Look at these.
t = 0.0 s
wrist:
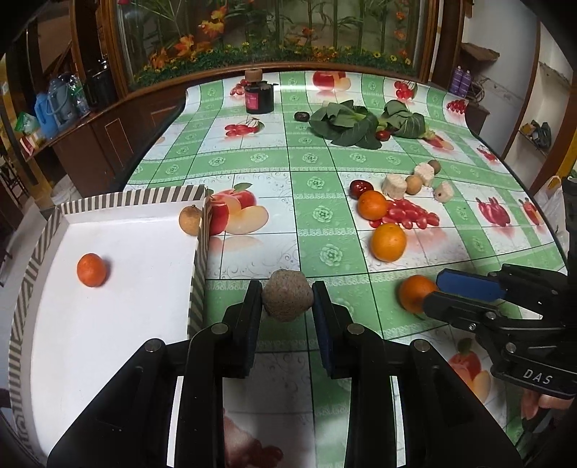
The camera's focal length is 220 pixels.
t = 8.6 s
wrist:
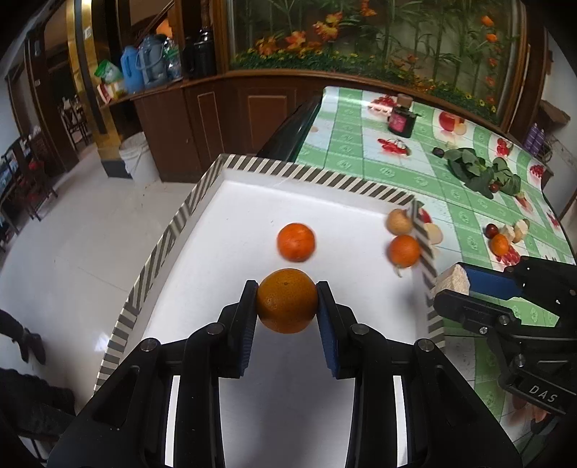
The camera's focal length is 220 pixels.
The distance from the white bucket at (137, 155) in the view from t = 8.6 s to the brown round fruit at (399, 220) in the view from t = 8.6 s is 171.9 cm.
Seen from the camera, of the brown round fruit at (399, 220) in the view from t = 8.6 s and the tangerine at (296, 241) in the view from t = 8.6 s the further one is the brown round fruit.
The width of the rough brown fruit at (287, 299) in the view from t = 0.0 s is 2.7 cm.
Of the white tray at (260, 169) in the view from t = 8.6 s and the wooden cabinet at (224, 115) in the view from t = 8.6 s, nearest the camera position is the white tray.
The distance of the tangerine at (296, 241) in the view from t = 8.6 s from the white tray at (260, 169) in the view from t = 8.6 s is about 10.2 cm.
